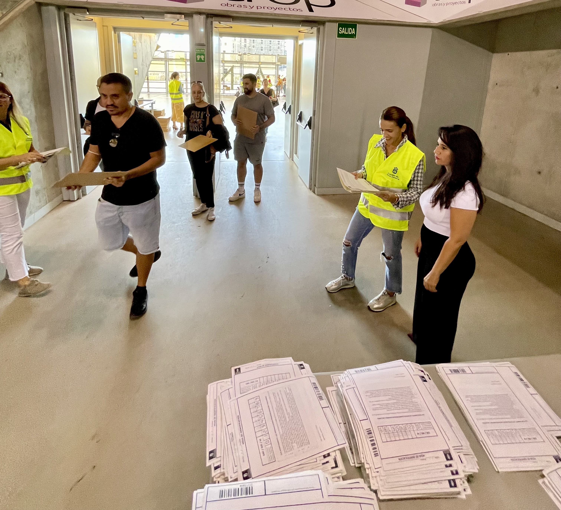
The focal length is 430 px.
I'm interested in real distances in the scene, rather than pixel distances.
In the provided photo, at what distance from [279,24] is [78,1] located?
2.26 meters

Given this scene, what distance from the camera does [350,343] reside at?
2725 millimetres

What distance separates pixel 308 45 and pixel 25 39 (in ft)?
11.2

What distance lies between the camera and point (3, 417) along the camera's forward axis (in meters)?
2.02

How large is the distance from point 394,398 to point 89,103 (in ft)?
12.2

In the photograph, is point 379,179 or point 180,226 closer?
point 379,179

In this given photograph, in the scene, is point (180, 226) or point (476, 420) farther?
point (180, 226)

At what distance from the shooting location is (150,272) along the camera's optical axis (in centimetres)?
358

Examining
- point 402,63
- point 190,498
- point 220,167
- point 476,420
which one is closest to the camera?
point 476,420

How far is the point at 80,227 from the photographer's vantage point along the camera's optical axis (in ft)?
14.4

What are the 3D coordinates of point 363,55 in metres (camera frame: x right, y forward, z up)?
(1.04, 5.29, 2.48)

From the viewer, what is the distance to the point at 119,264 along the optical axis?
365 cm

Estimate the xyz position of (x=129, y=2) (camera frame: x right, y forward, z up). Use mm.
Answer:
(-1565, 4422, 2629)

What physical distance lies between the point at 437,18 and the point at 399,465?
5477 mm

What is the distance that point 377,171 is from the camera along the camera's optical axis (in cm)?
270

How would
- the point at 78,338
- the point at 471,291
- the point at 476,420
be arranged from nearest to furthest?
1. the point at 476,420
2. the point at 78,338
3. the point at 471,291

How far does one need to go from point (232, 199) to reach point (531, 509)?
479 centimetres

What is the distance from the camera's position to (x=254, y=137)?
5102 mm

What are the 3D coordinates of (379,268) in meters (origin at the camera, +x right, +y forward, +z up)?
(0.88, 3.77, -0.12)

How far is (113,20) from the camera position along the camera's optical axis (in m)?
8.60

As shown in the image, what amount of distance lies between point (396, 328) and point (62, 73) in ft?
14.9

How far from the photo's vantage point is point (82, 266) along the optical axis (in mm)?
3582
